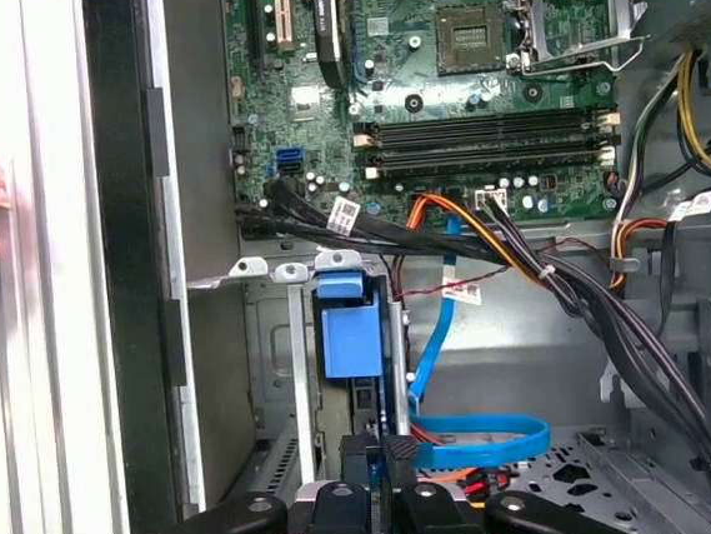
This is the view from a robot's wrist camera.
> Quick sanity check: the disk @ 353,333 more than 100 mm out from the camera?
Yes
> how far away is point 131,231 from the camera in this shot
172 mm
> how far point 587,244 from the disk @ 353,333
203 mm
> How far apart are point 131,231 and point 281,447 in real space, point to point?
198 mm
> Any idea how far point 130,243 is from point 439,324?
164 mm
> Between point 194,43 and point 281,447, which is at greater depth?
Point 281,447
